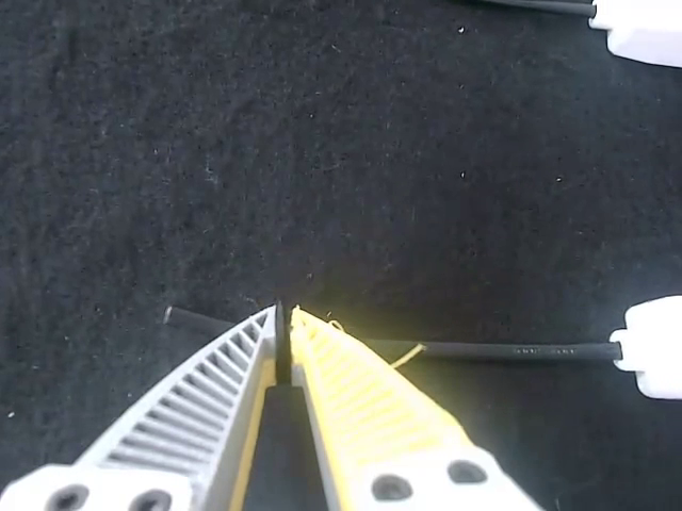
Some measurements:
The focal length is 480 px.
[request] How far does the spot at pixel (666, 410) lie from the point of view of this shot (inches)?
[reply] 5.7 in
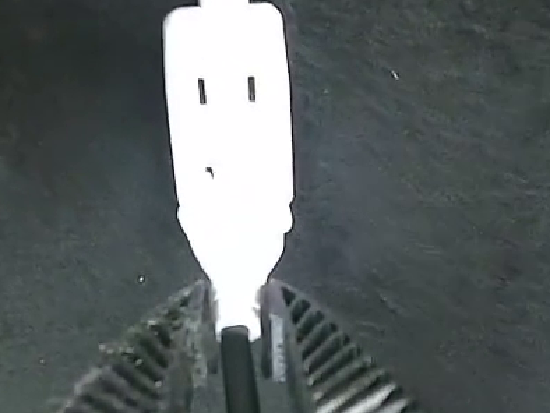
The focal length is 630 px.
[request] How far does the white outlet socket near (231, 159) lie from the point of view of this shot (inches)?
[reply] 5.7 in
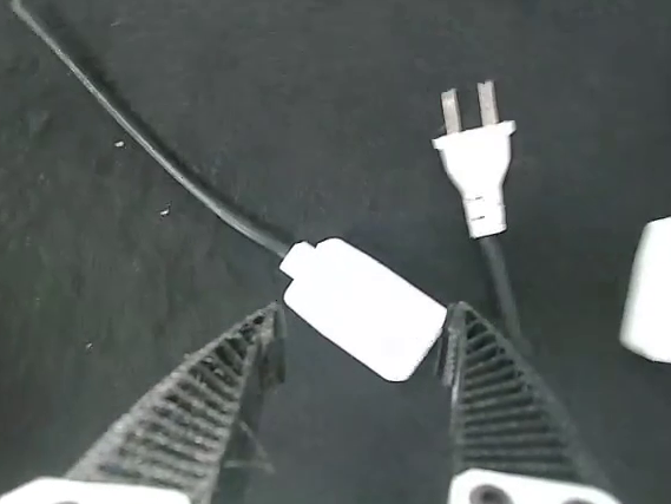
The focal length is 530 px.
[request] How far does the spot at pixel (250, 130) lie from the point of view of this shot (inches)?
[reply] 7.7 in
